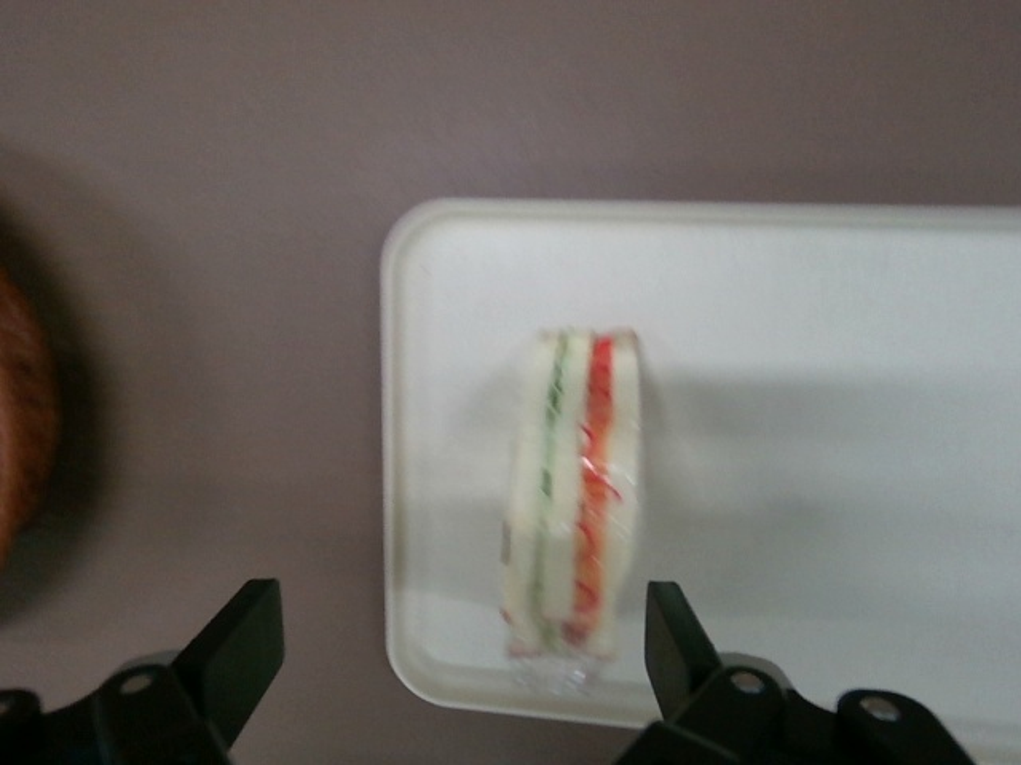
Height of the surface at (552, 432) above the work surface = 2 in.
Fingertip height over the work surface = 6 in.
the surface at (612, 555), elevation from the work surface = 3 in.
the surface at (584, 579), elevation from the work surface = 3 in.
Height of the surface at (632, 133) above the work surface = 0 in.
